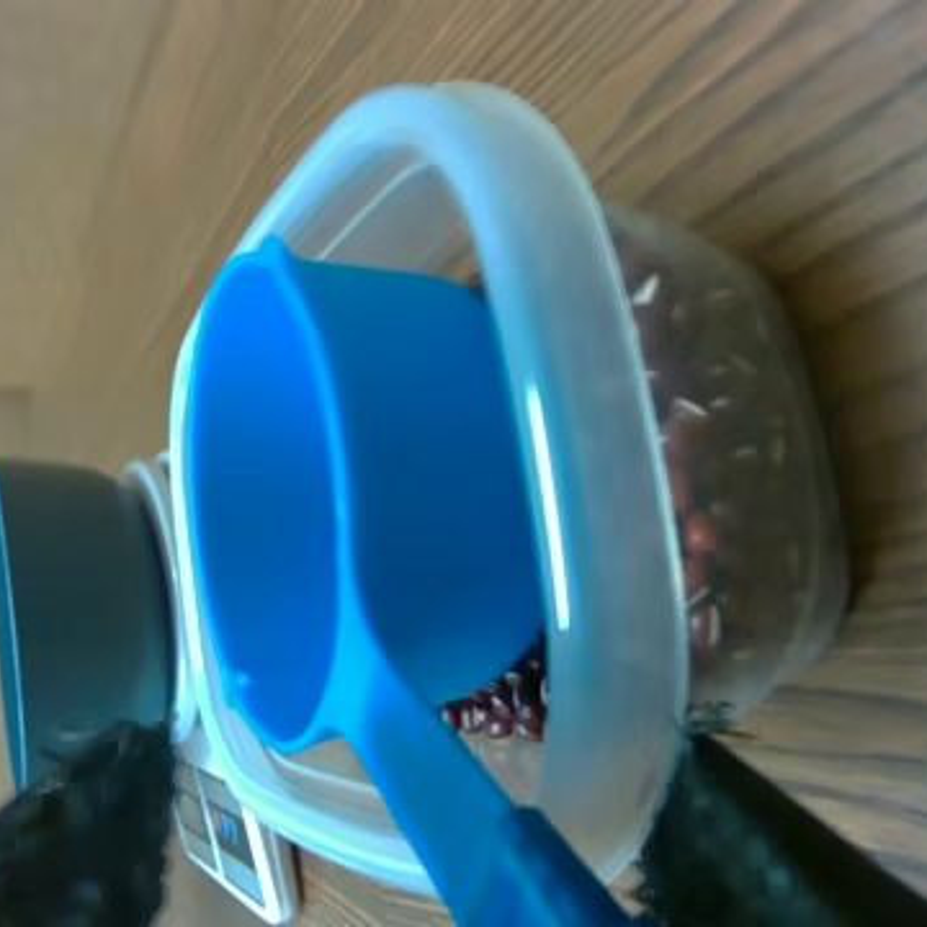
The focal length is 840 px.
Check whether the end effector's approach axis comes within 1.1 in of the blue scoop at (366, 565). Yep.
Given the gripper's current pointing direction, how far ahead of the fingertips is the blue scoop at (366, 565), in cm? 2.3 cm.
